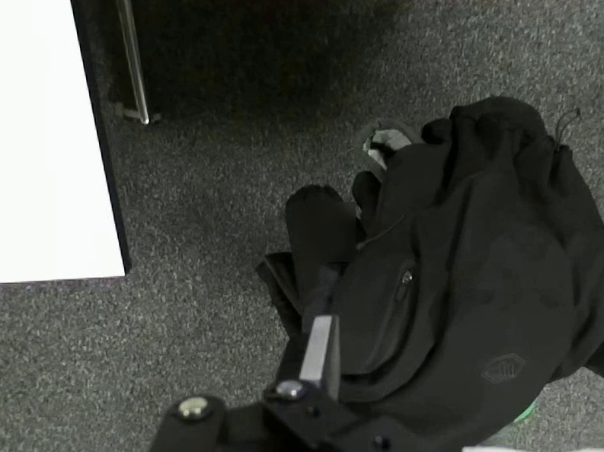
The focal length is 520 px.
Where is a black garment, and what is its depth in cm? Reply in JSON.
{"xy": [482, 303], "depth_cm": 55.8}
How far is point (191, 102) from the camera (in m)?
1.186
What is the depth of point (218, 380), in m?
1.478
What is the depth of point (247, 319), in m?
1.419
